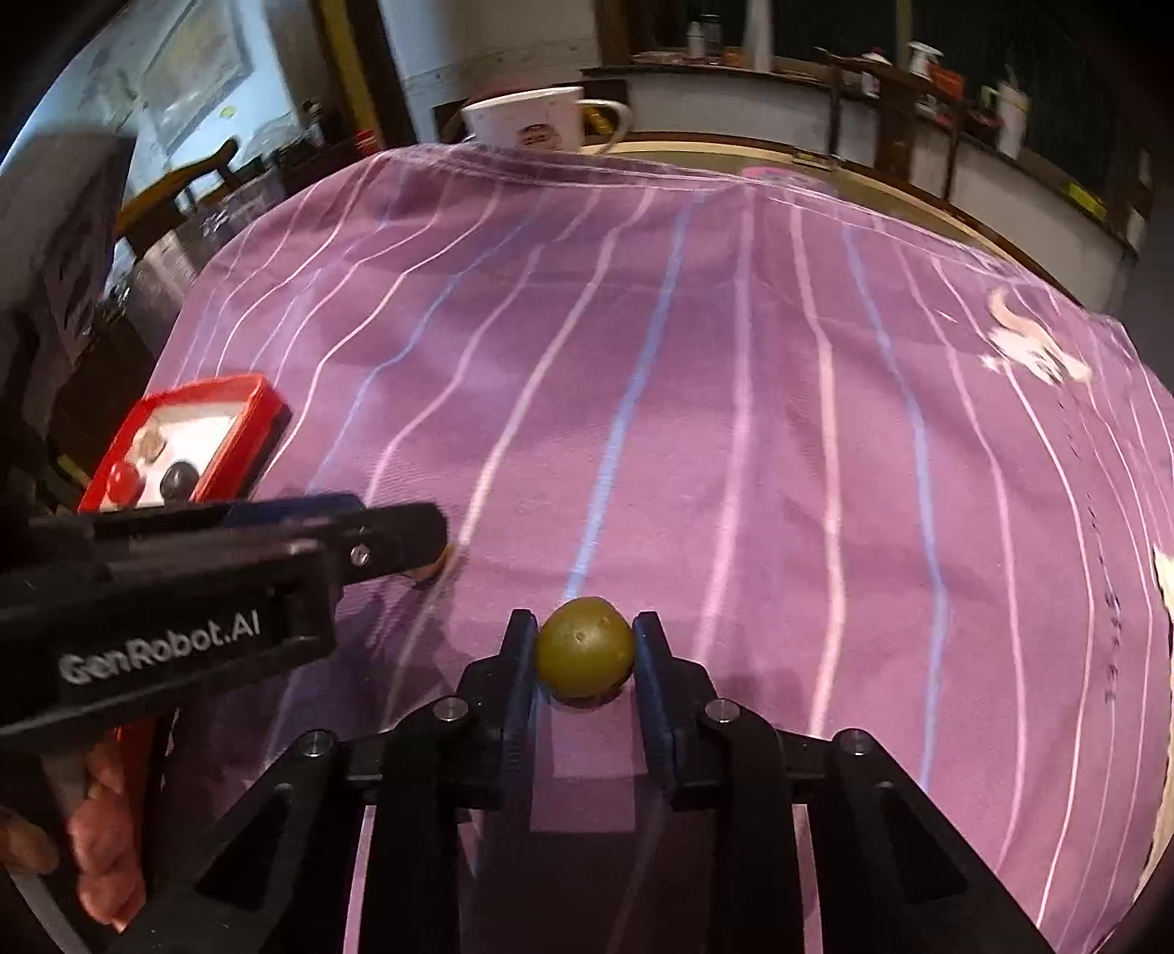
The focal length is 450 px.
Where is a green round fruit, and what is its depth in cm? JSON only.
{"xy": [585, 647], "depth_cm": 10.6}
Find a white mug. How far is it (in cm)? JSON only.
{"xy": [544, 120], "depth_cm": 26.1}
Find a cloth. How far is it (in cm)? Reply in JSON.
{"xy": [739, 409], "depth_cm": 16.1}
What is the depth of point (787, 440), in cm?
15.2
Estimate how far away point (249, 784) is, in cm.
10.7
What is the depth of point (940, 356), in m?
0.17
